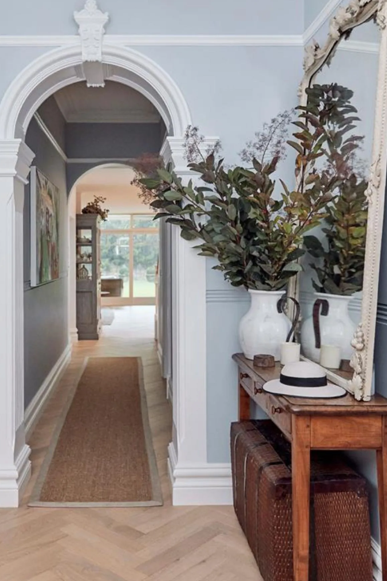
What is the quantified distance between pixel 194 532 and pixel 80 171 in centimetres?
499

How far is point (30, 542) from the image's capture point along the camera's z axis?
8.42 feet

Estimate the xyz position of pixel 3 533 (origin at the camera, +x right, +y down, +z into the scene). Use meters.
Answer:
(-0.89, 1.14, 2.66)

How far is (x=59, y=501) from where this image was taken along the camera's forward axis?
9.76 feet

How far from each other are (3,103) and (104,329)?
7.49 metres

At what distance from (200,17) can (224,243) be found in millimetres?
1270

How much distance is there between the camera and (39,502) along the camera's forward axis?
2.96 metres

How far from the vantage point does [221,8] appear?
290 cm

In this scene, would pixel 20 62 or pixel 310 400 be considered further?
pixel 20 62

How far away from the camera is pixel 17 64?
9.43 feet

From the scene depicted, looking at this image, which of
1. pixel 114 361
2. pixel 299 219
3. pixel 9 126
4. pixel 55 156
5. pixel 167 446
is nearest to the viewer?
pixel 299 219

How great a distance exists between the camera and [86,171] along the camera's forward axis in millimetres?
6705

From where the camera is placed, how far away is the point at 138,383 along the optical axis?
575cm

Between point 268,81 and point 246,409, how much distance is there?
1.74 m

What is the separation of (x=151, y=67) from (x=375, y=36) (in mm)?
1306

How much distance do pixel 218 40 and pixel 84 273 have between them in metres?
6.38

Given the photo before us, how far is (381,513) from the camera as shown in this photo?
1.90m

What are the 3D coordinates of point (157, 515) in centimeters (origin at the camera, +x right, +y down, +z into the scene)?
(-18, 113, 284)

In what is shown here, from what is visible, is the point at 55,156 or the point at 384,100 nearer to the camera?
the point at 384,100

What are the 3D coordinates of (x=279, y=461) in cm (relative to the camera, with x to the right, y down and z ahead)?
(34, 67, 221)

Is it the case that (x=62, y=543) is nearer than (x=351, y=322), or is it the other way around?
(x=351, y=322)

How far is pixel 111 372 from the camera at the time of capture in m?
6.30

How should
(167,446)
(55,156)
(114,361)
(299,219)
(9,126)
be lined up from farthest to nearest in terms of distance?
(114,361), (55,156), (167,446), (9,126), (299,219)
